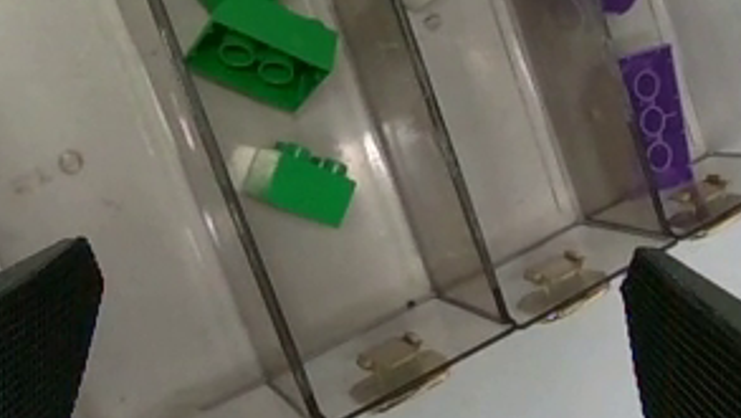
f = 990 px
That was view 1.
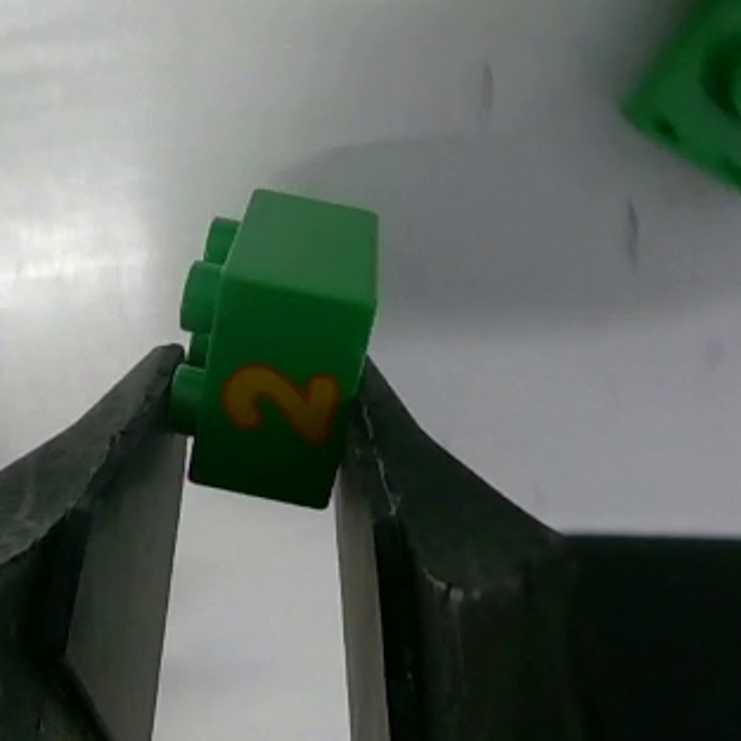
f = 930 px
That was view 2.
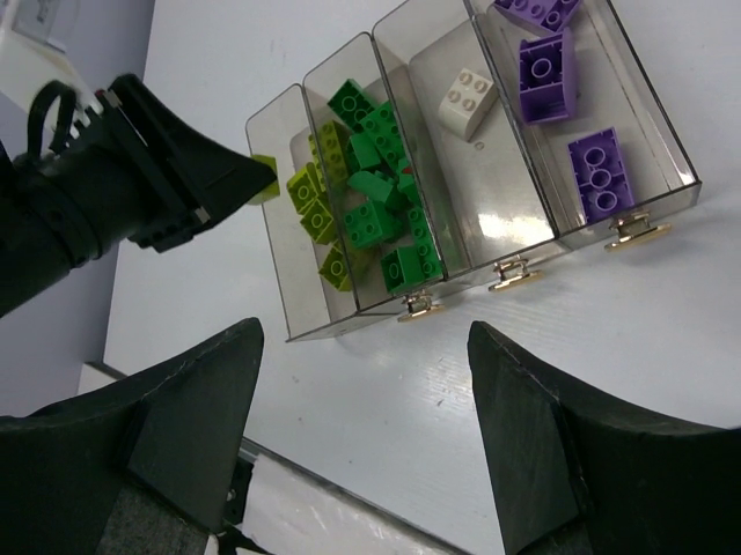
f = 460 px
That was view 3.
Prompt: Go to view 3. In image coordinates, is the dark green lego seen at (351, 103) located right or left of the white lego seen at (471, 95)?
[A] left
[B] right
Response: A

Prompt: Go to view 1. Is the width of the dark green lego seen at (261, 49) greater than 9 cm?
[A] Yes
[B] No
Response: B

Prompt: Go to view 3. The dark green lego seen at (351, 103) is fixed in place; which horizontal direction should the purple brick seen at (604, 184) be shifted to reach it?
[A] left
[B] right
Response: A

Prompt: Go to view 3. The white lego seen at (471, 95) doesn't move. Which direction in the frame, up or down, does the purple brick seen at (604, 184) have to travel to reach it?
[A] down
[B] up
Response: B

